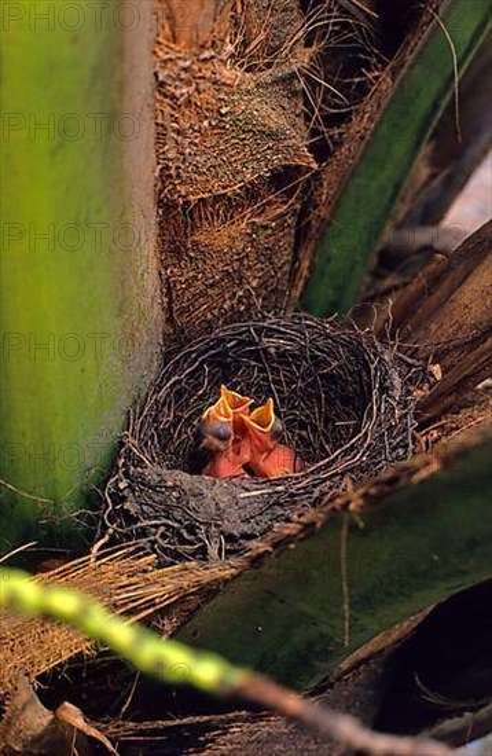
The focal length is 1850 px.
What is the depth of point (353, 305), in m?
0.800
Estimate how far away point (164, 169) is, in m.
0.667
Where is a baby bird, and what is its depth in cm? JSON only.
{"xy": [226, 436], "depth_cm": 77.6}
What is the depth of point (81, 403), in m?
0.647
